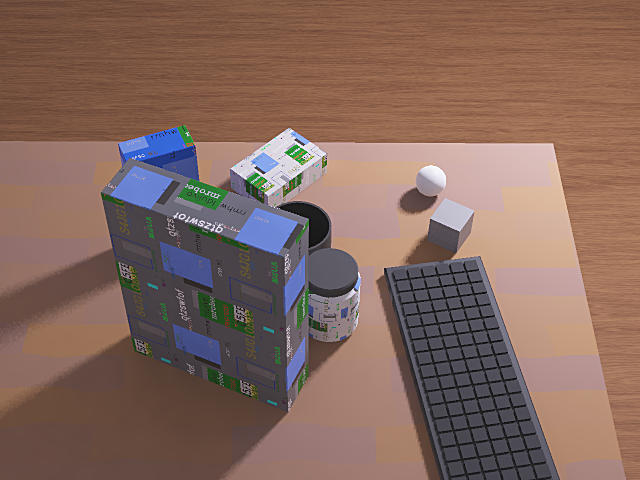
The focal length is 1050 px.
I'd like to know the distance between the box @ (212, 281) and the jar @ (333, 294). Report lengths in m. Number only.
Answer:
0.18
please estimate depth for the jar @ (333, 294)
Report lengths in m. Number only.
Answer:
1.23
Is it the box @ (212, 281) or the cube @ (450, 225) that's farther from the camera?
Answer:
cube
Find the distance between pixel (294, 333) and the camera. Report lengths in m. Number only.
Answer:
1.15
